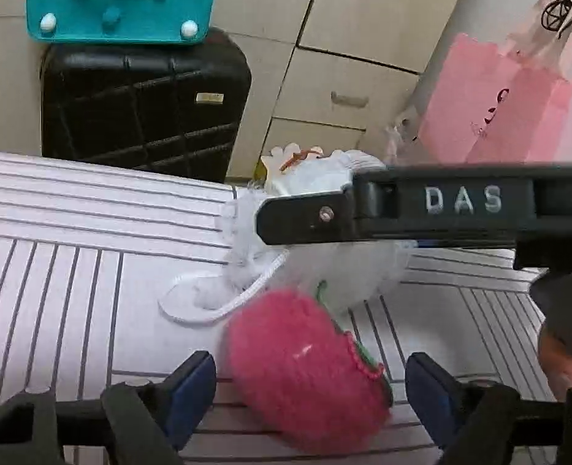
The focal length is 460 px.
By how much does the camera's distance to the spot at 73,226 exceed its distance to the spot at 288,382? No need to be exact. 64 millimeters.
The spot at 331,91 is how far from the camera? No need to be exact. 1048 millimeters.
Does the spot at 81,94 lie farther from the camera than the spot at 1,59? (yes/no) No.
I'm trying to tell which is farther from the camera, the spot at 1,337 or the spot at 87,283. The spot at 87,283.
Give me the direct distance from the spot at 1,337 to the spot at 1,59. No need to be exact. 852 millimeters.
Between the spot at 73,226 and the spot at 87,283, how far is it? No need to be exact. 35 millimeters.
